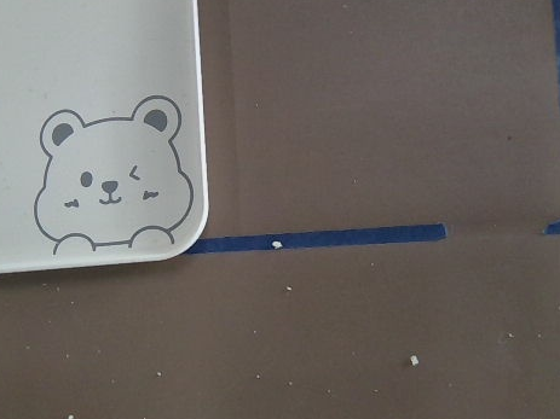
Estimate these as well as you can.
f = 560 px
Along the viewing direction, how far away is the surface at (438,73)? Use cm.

34.4 cm

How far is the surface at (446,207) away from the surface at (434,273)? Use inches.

1.6 in

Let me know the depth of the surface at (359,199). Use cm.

34.4 cm

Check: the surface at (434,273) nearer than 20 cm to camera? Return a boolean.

False

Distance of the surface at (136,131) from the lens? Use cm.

37.7 cm

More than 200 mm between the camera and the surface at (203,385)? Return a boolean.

True

